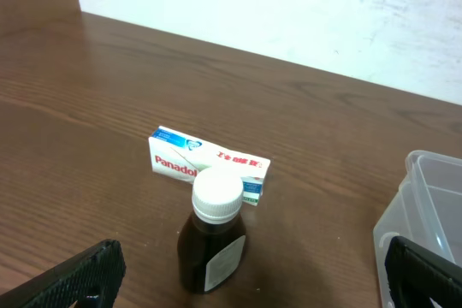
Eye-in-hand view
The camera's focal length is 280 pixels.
gripper advance to level with the bottle: 6.1 centimetres
fingertip-to-bottle lateral offset: Left 2.1 centimetres
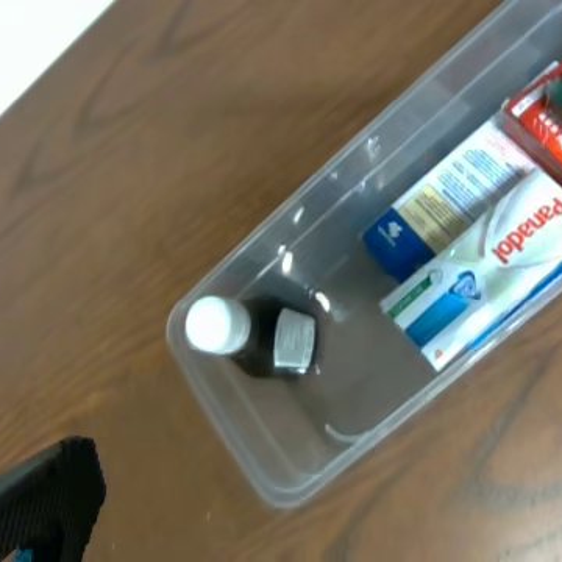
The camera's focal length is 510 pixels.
gripper advance to level with the small white-capped bottle: 17.7 centimetres
fingertip-to-small white-capped bottle lateral offset: Left 4.3 centimetres
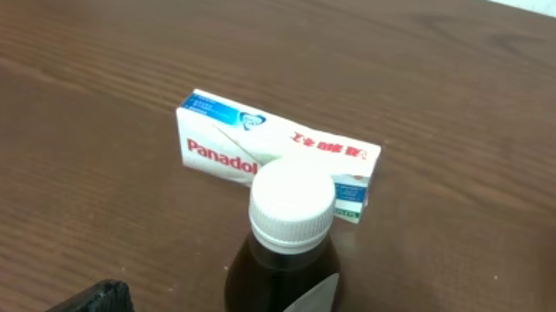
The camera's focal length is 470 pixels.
gripper advance to level with the brown bottle: 6.1 centimetres
fingertip-to-brown bottle lateral offset: Left 2.1 centimetres
